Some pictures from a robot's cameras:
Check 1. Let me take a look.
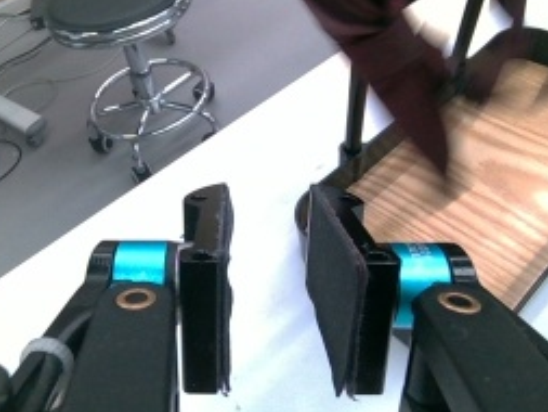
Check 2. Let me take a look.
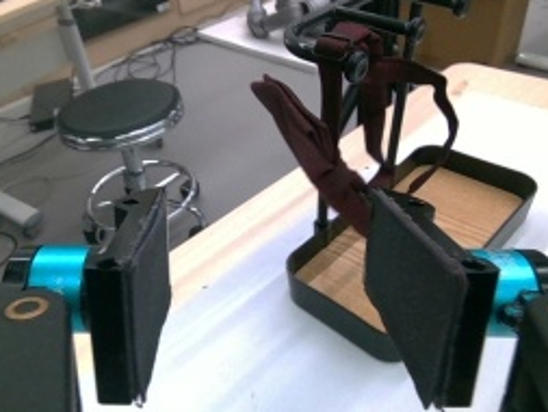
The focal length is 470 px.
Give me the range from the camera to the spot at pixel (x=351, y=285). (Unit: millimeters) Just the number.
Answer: 341
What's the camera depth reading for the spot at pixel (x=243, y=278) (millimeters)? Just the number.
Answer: 365
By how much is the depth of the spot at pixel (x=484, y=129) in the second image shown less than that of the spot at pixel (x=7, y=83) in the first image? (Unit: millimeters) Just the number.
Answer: 1083
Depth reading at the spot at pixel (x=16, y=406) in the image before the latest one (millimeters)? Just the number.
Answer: 52
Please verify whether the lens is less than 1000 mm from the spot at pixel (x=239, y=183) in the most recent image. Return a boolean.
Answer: False
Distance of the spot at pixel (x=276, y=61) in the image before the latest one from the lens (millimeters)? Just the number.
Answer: 1501
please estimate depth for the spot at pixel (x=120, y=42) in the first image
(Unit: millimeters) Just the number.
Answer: 891
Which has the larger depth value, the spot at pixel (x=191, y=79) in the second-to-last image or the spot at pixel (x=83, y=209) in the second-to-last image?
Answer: spot at pixel (x=191, y=79) in the second-to-last image
